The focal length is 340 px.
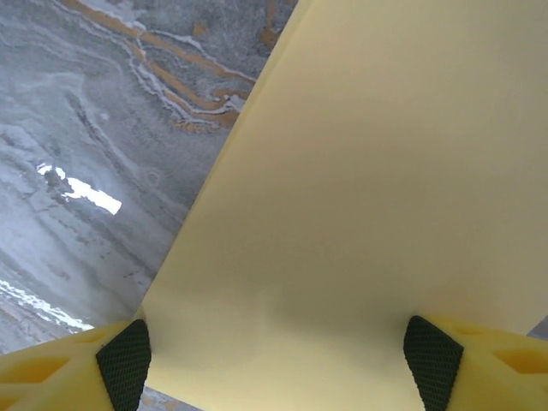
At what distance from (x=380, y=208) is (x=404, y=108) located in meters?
0.024

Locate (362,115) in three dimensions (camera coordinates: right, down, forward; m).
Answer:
(0.019, -0.020, 0.074)

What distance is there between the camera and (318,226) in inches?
3.26

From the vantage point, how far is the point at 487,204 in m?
0.081

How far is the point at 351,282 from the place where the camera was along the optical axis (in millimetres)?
88

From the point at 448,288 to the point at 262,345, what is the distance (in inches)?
2.10

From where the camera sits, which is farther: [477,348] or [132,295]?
[132,295]

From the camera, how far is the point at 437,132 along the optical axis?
75 mm

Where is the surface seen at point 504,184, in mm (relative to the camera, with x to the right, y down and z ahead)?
(55, -5, 79)

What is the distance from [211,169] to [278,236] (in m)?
0.023

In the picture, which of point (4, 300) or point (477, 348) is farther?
point (4, 300)

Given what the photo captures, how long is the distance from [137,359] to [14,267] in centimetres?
4.1

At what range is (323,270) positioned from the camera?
3.42 inches

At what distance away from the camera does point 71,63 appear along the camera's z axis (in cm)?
7.2

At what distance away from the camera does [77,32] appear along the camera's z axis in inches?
2.74

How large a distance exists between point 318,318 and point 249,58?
68mm

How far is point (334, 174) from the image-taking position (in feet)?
0.258

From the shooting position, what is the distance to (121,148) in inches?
3.04

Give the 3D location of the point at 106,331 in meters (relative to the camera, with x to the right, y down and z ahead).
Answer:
(-0.040, 0.030, 0.079)
